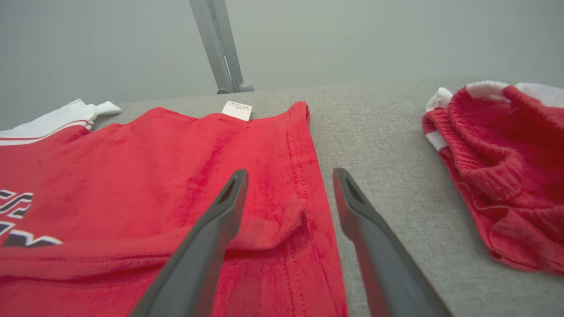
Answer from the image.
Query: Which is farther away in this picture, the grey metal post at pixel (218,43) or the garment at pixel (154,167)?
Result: the grey metal post
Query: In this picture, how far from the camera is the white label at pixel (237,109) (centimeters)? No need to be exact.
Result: 22cm
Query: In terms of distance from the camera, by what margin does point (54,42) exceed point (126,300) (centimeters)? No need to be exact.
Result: 41cm
